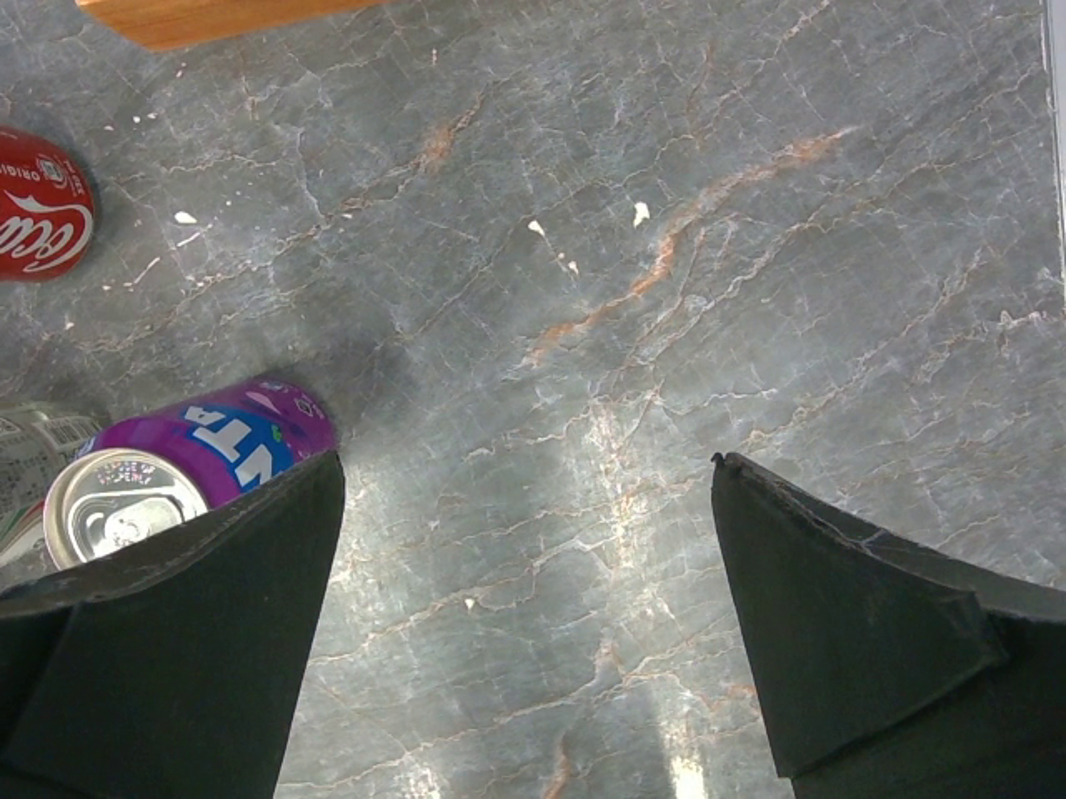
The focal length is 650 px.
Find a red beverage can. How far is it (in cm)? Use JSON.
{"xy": [45, 198], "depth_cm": 25.9}
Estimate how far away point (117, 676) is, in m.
0.07
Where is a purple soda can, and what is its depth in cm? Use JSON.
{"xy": [157, 470], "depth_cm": 19.9}
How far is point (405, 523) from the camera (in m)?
0.32
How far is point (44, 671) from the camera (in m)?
0.06
